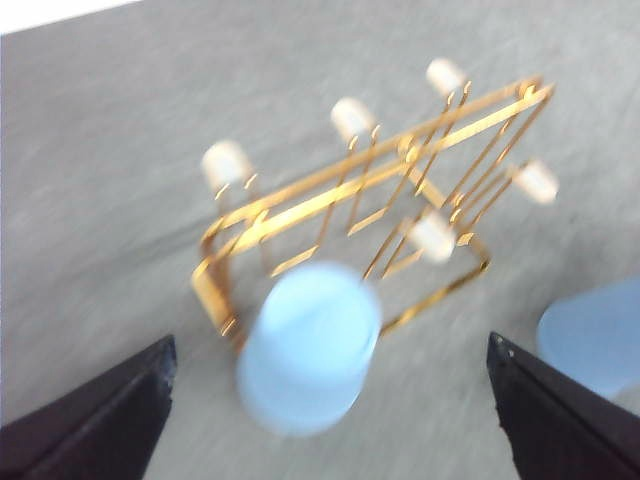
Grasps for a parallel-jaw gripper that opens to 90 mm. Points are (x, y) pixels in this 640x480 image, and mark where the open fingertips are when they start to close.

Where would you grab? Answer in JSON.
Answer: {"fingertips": [[238, 321], [384, 368]]}

